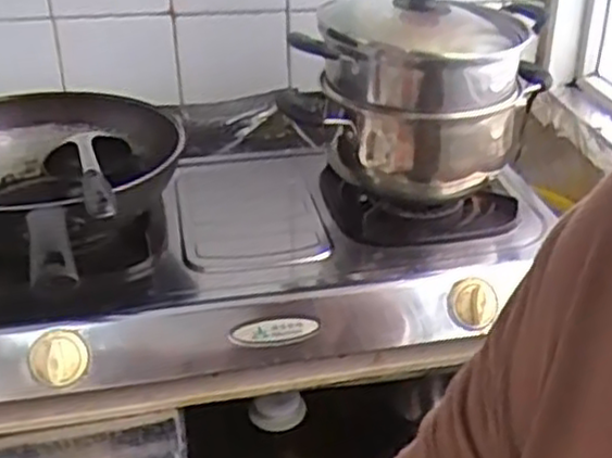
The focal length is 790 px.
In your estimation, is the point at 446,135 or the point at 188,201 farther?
the point at 188,201

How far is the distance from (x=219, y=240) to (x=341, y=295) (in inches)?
6.51

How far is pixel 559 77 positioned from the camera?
3.739 ft

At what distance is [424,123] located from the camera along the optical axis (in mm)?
808

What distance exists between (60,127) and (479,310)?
1.795 feet

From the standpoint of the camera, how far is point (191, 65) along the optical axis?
111.0 cm

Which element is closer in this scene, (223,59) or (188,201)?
(188,201)

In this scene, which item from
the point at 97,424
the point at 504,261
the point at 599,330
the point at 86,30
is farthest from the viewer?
the point at 86,30

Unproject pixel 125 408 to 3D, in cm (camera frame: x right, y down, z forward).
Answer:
(-18.0, 17.9, 79.7)

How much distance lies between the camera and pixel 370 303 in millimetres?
819

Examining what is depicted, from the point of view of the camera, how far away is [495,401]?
305 millimetres

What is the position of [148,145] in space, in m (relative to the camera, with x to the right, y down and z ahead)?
(-0.190, -0.100, 0.962)

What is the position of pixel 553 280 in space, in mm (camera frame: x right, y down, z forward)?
(93, 19, 295)

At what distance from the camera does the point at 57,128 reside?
0.98 m

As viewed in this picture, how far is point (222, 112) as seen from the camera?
1.13 meters

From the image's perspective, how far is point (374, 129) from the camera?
2.761 feet

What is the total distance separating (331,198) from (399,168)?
0.16 metres

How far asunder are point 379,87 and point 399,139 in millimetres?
75

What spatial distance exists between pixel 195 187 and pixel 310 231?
16.9cm

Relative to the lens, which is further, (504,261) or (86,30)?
(86,30)

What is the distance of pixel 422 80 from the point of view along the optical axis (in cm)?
84.6

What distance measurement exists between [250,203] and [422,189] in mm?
222

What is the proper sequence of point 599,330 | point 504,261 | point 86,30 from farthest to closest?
point 86,30
point 504,261
point 599,330
